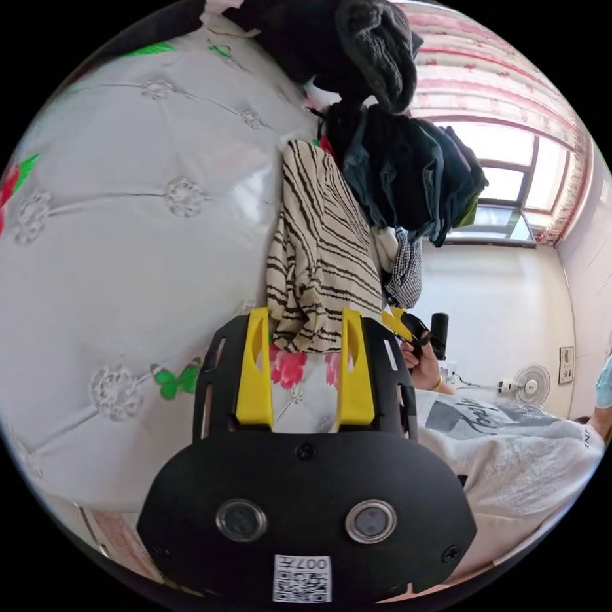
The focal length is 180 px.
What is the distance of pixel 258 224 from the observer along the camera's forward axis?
0.563 feet

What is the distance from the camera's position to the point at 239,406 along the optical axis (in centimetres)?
6.3

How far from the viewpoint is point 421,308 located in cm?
197.1

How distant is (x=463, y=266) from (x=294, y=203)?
98.69 inches

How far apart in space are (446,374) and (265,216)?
6.650ft

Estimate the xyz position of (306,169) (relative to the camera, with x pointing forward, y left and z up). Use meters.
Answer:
(0.207, 0.000, 0.181)

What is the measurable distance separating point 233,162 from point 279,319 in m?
0.161

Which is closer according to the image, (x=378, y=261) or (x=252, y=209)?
(x=252, y=209)

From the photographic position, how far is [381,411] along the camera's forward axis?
6.2cm

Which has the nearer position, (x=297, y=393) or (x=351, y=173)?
(x=297, y=393)

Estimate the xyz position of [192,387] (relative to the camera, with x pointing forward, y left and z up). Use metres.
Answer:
(0.111, 0.083, -0.058)

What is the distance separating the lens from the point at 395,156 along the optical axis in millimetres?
295

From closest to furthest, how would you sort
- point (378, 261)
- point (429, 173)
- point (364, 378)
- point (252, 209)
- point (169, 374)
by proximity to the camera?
point (364, 378)
point (169, 374)
point (252, 209)
point (429, 173)
point (378, 261)

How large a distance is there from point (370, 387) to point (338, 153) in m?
0.481

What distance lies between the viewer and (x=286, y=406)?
0.199 metres

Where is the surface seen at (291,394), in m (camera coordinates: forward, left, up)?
(0.209, 0.018, -0.107)

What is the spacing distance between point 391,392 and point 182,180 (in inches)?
7.37

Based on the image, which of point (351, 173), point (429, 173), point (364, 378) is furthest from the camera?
point (351, 173)

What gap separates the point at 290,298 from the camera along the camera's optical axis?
18.6 centimetres

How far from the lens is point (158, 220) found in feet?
0.304

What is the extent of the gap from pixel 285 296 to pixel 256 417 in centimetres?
13.0

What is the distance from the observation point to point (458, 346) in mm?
1612

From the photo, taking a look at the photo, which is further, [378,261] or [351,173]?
[378,261]
